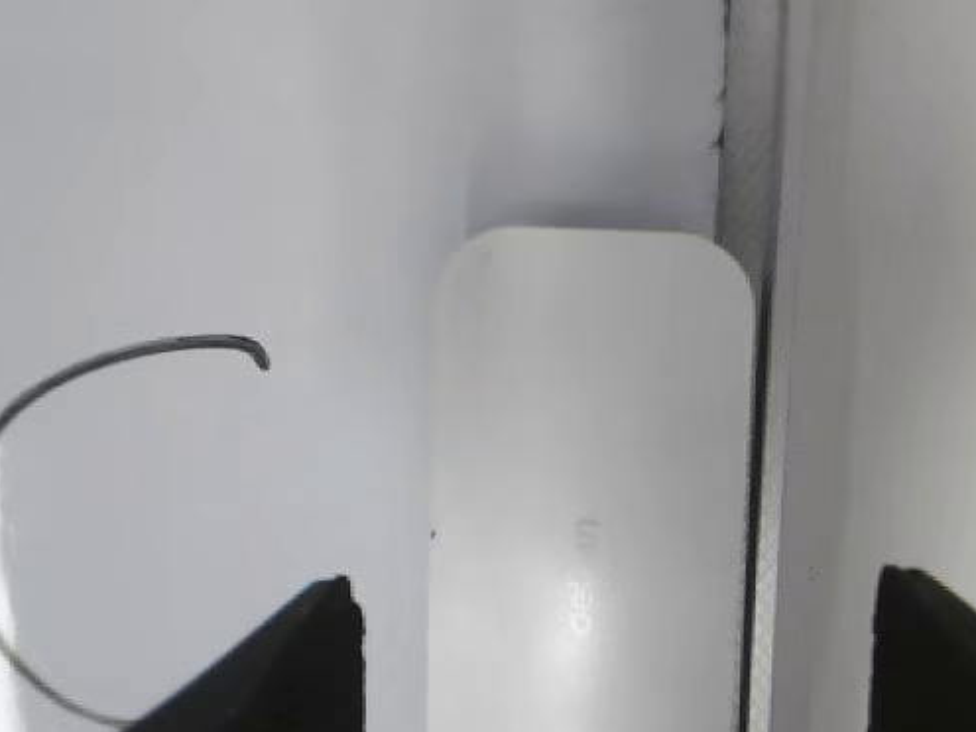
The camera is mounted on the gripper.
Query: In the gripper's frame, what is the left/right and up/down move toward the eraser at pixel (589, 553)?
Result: Move 0.4 centimetres to the left and 3.5 centimetres down.
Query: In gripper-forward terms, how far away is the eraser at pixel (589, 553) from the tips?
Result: The eraser at pixel (589, 553) is 7.8 centimetres ahead.
